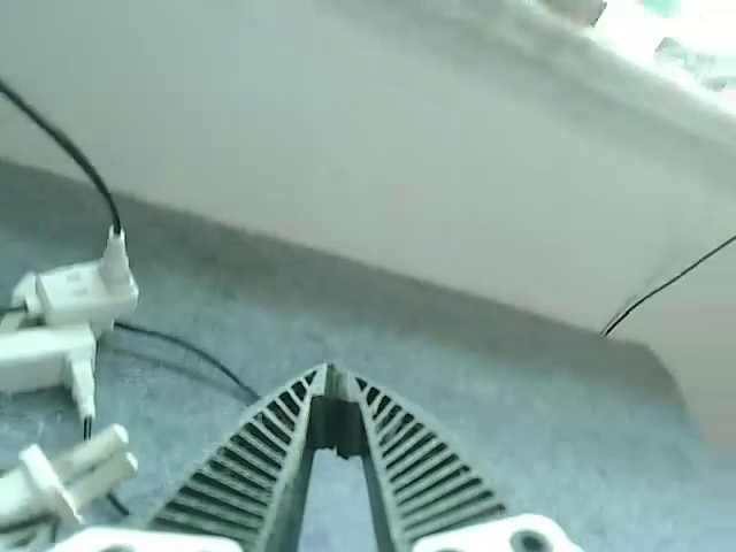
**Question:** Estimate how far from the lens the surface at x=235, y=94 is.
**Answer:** 0.436 m

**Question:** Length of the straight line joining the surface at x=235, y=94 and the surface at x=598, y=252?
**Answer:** 0.407 m

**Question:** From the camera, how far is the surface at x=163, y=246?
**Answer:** 0.414 m

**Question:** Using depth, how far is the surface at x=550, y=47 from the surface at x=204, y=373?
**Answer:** 0.374 m

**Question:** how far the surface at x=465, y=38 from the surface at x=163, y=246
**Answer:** 0.296 m

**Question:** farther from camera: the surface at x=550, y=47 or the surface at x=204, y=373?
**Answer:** the surface at x=550, y=47

